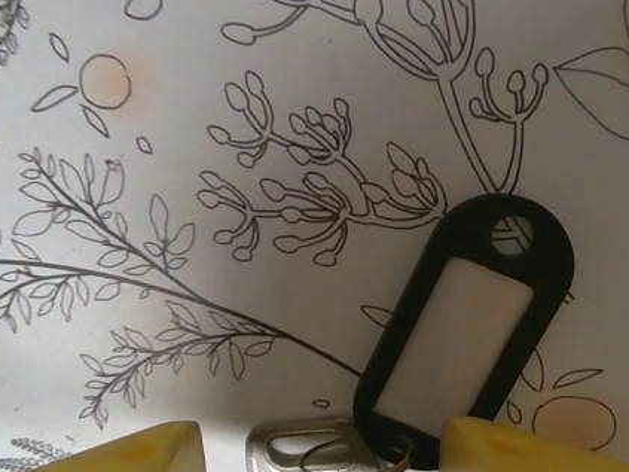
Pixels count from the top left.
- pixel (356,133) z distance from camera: 3.5 in
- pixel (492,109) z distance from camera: 3.3 in
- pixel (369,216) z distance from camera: 3.6 in
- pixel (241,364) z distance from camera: 4.0 in
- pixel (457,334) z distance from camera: 3.6 in
